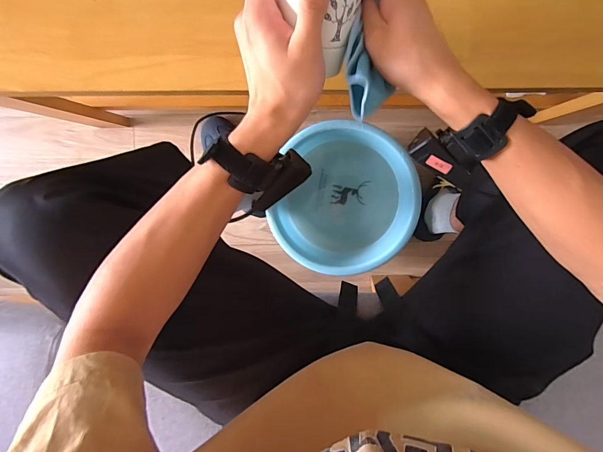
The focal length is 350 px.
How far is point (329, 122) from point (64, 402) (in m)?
0.618

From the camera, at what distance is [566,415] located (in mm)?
539

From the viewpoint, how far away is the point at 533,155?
0.886ft

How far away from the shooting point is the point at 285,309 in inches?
20.27

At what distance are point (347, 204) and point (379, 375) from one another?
1.847 feet

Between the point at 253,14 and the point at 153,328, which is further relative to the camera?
the point at 153,328

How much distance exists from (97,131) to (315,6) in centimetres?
87.9

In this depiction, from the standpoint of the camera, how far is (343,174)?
84.7 cm

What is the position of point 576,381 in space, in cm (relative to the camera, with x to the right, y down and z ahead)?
(44.7, 24.9, 54.2)

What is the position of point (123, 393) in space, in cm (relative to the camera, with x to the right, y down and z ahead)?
(-12.6, 11.9, 28.4)

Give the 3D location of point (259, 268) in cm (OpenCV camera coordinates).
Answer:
(-5.8, 5.9, 53.7)

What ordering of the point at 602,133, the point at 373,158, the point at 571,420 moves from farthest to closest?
the point at 373,158 → the point at 571,420 → the point at 602,133

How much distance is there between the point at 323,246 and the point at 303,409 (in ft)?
1.974

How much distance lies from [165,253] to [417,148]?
250mm

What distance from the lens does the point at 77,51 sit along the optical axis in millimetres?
454

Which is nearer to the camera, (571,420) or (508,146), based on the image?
(508,146)

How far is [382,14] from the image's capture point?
28.0 cm

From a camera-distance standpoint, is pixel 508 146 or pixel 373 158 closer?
pixel 508 146

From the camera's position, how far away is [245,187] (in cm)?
32.4

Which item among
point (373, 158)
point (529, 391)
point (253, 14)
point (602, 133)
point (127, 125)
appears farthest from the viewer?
point (127, 125)

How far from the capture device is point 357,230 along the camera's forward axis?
0.887 metres

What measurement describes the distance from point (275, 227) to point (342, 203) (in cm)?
18.9

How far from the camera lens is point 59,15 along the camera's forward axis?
1.462 feet
